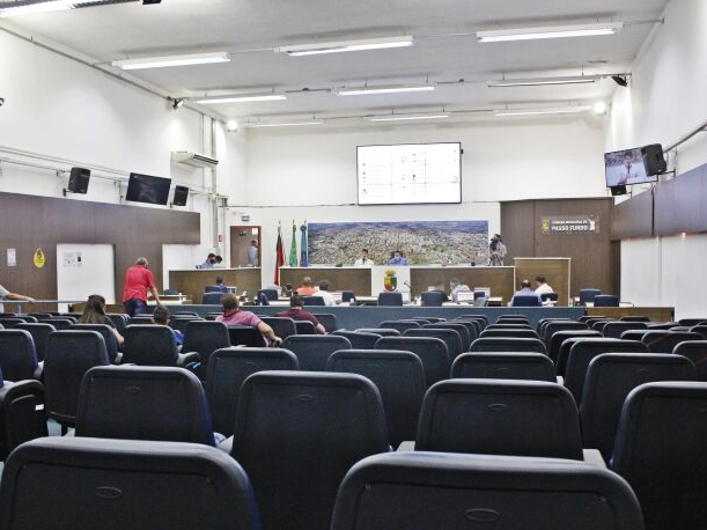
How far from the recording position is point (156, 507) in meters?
1.09

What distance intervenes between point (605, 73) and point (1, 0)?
1283cm

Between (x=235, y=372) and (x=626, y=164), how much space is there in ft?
39.3

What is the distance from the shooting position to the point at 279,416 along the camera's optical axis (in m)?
1.88

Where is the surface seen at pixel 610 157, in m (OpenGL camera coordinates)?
(5.69, 2.37, -13.81)

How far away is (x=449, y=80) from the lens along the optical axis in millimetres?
15836

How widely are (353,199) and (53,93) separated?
968cm

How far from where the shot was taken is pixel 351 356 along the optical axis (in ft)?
9.54

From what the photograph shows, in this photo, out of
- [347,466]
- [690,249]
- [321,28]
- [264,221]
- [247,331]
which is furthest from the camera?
[264,221]

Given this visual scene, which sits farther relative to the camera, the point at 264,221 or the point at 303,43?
the point at 264,221

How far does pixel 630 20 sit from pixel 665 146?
2491mm

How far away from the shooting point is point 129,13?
11.3 meters

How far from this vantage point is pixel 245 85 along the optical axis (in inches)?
641

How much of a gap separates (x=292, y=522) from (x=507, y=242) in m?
18.4

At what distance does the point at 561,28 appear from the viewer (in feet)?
36.6

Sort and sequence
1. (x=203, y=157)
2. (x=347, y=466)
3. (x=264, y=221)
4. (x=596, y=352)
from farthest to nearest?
(x=264, y=221) → (x=203, y=157) → (x=596, y=352) → (x=347, y=466)

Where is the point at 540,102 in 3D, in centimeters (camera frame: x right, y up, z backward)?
(540, 469, -1802)

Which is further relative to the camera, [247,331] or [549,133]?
[549,133]

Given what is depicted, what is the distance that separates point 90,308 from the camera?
19.1 feet

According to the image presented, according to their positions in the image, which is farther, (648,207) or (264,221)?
(264,221)

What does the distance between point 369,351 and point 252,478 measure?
111cm

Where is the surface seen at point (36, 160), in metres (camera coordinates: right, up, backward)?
(-6.08, 2.01, -12.26)

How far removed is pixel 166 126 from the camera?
1663 cm
